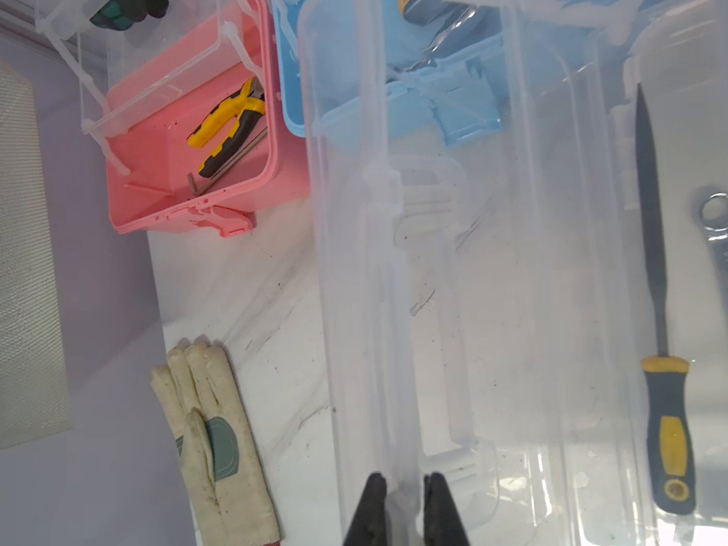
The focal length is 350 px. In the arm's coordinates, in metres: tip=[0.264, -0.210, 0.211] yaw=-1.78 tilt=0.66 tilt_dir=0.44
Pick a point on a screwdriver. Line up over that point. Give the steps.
Screwdriver: pixel (665, 369)
Going straight down, the gripper lands at: (411, 493)
Error right in the picture: about 0.091 m
Error up in the picture: about 0.010 m
Picture right, in the arm's axes = (cos(yaw), sin(yaw)) = (cos(-1.78), sin(-1.78)) = (-0.208, -0.978)
Picture up, in the arm's axes = (-sin(yaw), cos(yaw)) = (0.978, -0.208)
Move = error right * picture right + error up * picture up = 0.091 * (-0.208, -0.978) + 0.010 * (0.978, -0.208) = (-0.009, -0.091) m
New position = tip + move = (0.264, -0.210) + (-0.009, -0.091) = (0.255, -0.301) m
Length of the move = sqrt((-0.009)^2 + (-0.091)^2) = 0.091 m
Lined up already (within 0.02 m)? 0.091 >= 0.02, so no
